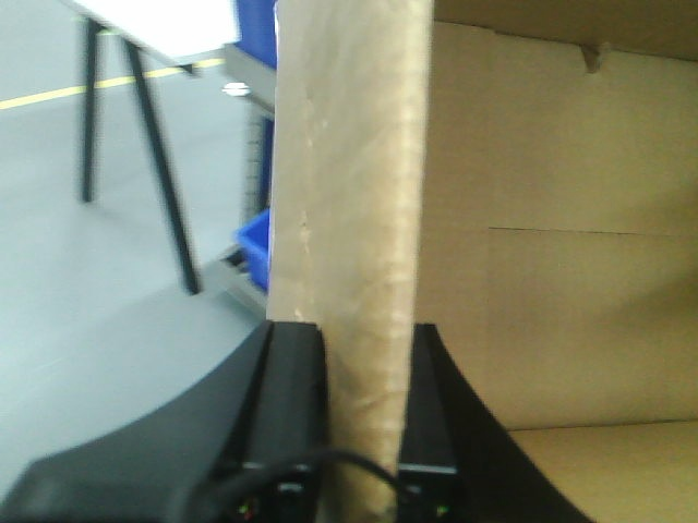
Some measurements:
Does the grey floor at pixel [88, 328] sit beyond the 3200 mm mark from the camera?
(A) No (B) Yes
A
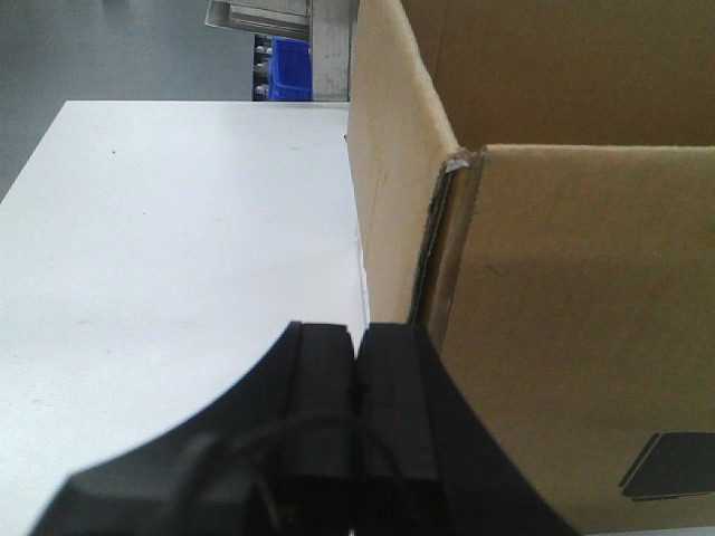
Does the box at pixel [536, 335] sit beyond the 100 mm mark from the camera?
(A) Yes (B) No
A
